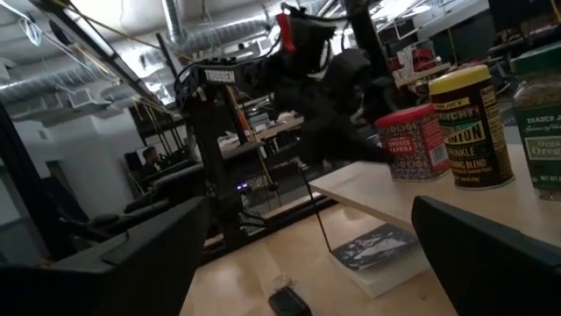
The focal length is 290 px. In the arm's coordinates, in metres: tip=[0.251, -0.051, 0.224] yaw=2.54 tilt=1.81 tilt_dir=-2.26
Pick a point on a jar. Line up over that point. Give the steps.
Jar: at (536, 67)
Going straight down, the gripper lands: below the picture
Error right in the picture ≈ 0.174 m
Error up in the picture ≈ 0.091 m
Picture right, in the arm's axes = (cos(yaw), sin(yaw)) = (cos(2.54), sin(2.54)) = (-0.824, 0.566)
Picture up, in the arm's axes = (-sin(yaw), cos(yaw)) = (-0.566, -0.824)
Move = error right * picture right + error up * picture up = 0.174 * (-0.824, 0.566) + 0.091 * (-0.566, -0.824) = (-0.195, 0.023) m
Target = tip + move = (0.251, -0.051) + (-0.195, 0.023) = (0.056, -0.028) m
Length of the move = sqrt((-0.195)^2 + 0.023^2) = 0.196 m
Lined up before the move (within 0.02 m)? 0.196 >= 0.02, so no
